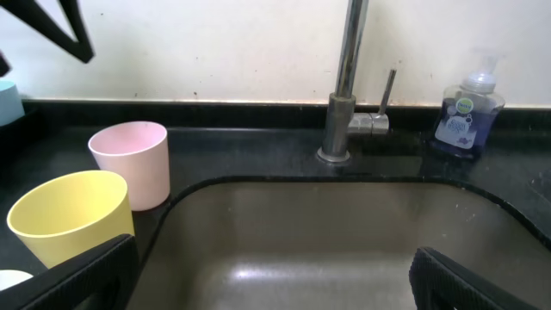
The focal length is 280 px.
Suppose the thin lever handle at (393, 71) doesn't move. Would the yellow cup have to travel farther from the camera or closer to the camera to reach it?
Farther

The yellow cup stays where it is. Does the thin lever handle need to be moved left or right to reach it?
Left

in the photo, which way should the gripper shift sideways to get out of the way of the faucet?
Left

To land on the thin lever handle, should the faucet move up or down on screen?
Up

With respect to the picture, does the yellow cup head down or up to reach the thin lever handle?
Up

